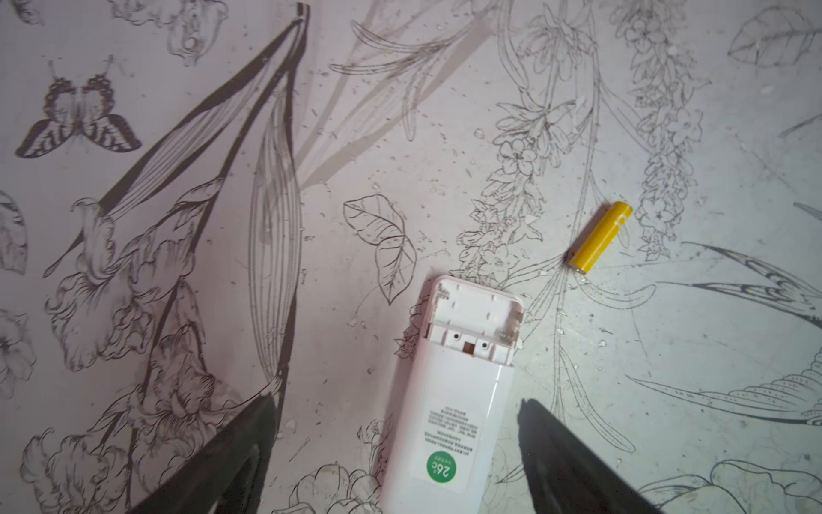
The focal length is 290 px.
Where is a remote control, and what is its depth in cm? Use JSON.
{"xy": [454, 386], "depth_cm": 15.8}
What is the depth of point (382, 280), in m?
0.18
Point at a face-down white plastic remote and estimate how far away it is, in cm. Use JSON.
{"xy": [463, 356], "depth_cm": 15.7}
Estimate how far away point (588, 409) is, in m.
0.17
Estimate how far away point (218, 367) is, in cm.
18.8
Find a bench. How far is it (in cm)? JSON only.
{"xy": [667, 356], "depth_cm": 16.4}
